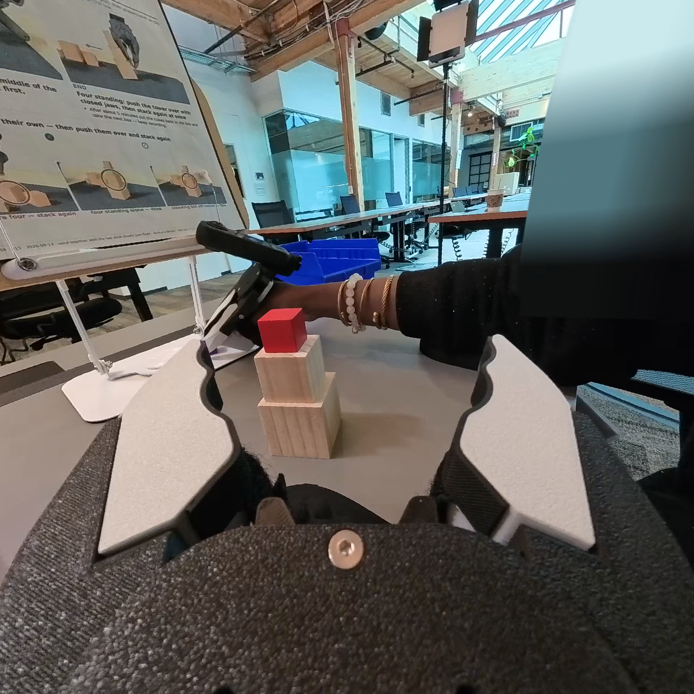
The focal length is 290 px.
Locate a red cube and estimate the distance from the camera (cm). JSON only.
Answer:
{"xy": [282, 330], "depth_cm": 19.9}

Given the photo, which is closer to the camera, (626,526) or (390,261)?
(626,526)

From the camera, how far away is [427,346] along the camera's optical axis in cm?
36.5

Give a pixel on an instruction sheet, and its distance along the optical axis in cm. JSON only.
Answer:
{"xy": [93, 124], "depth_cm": 31.2}

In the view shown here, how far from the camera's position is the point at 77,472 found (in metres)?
0.07

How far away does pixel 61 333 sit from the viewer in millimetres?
1770

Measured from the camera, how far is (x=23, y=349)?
1.95 meters

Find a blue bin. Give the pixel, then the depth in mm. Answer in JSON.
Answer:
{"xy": [334, 259], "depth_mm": 849}

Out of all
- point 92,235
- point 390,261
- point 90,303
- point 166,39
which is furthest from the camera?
point 390,261

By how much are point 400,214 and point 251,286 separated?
13.302 ft

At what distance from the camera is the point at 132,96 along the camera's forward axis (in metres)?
0.34

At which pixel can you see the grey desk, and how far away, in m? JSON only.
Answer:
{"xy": [394, 398], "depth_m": 0.295}

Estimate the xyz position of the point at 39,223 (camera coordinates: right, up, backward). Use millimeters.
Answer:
(-292, 117, -277)

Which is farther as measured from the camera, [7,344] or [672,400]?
[7,344]

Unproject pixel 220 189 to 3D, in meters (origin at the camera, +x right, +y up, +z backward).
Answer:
(-0.181, 0.225, -0.416)

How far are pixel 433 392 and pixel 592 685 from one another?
0.27m

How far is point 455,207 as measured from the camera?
1.93 m

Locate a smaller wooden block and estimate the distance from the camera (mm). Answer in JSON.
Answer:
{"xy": [288, 368], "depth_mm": 204}

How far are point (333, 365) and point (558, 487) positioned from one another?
0.31 meters

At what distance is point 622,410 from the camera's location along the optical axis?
1.21 meters

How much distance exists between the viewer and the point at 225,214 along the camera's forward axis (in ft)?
1.37

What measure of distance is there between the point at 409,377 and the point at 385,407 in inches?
2.43
